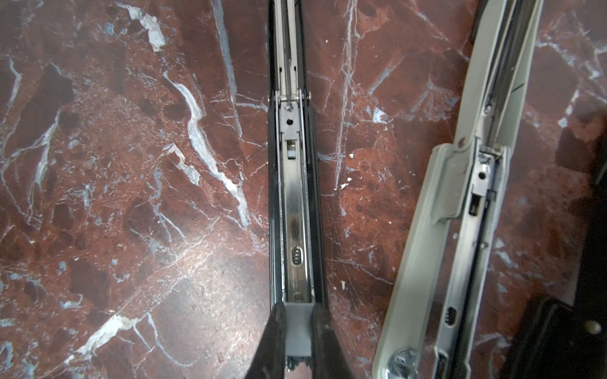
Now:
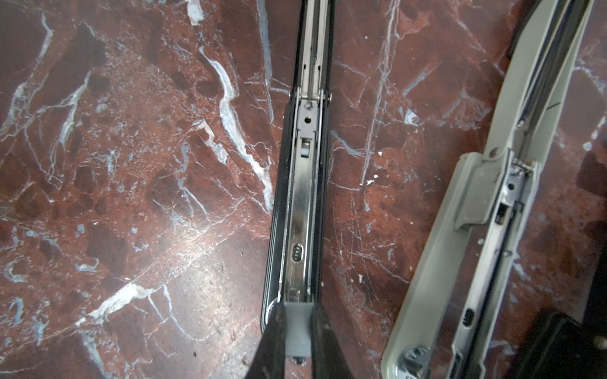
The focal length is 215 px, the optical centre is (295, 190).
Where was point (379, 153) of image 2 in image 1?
[351, 155]
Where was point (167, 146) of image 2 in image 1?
[140, 174]
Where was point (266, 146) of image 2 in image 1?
[237, 162]
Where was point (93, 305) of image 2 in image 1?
[80, 341]
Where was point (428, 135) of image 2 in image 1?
[398, 132]
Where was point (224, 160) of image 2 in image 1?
[196, 181]
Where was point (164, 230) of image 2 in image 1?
[143, 258]
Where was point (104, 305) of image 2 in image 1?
[91, 340]
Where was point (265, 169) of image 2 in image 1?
[237, 185]
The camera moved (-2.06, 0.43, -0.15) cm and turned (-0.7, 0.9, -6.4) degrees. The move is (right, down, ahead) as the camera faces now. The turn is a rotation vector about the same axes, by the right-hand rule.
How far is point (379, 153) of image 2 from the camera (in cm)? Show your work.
Match in image 1: (351, 155)
Lens distortion: small
With the camera's turn undone = (351, 155) rotated by (0.7, -0.9, 6.4) degrees = (351, 159)
Parallax in x = 351 - 379 = -28 px
Pixels from centre = 351 - 295 = 56 px
Depth = (focal length · move right - pixels from centre · move ahead) / parallax = (215 · (-2.06) - 56 · (-0.15)) / (-28) = (-442.9 - (-8.4)) / (-28) = -434.5 / (-28) = 15.5 cm
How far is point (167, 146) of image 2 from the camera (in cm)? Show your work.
Match in image 1: (140, 174)
Lens distortion: small
With the camera's turn undone = (140, 174) rotated by (0.7, -0.9, 6.4) degrees = (138, 154)
Parallax in x = 138 - 167 = -29 px
Pixels from centre = 138 - 295 = -157 px
Depth = (focal length · move right - pixels from centre · move ahead) / parallax = (215 · (-2.06) - (-157) · (-0.15)) / (-29) = (-442.9 - 23.55) / (-29) = -466.45 / (-29) = 16.1 cm
